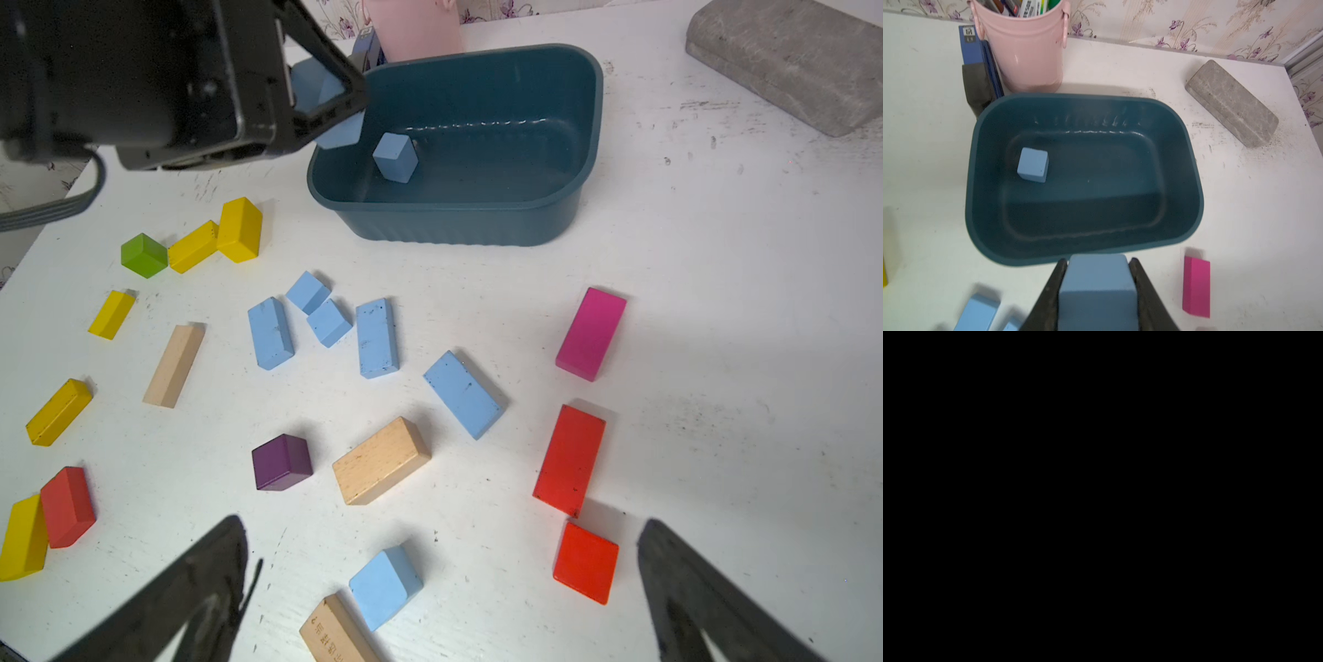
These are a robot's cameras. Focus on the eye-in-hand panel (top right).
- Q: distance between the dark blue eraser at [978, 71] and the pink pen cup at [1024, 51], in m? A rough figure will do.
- Estimated: 0.06 m.
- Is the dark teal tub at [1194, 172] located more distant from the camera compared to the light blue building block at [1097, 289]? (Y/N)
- Y.
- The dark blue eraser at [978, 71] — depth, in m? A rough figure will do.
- I'd estimate 0.21 m.
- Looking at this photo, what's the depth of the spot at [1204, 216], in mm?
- The depth is 282 mm.
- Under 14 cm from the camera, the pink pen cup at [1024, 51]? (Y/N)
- N.
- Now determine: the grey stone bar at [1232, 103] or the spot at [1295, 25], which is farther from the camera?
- It would be the spot at [1295, 25].
